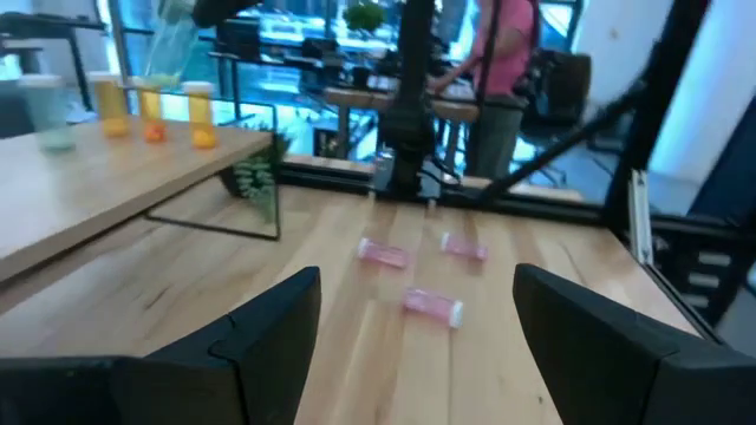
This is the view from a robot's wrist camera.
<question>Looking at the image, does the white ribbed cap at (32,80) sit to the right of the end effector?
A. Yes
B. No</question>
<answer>B</answer>
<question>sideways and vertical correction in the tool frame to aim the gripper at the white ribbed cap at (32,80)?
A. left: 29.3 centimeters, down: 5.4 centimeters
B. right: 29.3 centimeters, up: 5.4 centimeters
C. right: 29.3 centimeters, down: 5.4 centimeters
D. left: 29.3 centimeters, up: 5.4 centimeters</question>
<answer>D</answer>
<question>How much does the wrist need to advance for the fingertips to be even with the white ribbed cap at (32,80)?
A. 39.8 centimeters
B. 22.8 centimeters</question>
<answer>B</answer>
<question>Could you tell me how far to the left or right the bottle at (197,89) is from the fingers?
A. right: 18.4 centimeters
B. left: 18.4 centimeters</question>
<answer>B</answer>
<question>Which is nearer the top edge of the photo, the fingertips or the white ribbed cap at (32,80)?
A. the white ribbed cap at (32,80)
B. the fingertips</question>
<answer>A</answer>
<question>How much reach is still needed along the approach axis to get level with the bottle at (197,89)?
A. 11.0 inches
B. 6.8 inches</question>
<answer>A</answer>
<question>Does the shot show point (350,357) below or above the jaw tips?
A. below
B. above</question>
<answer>A</answer>
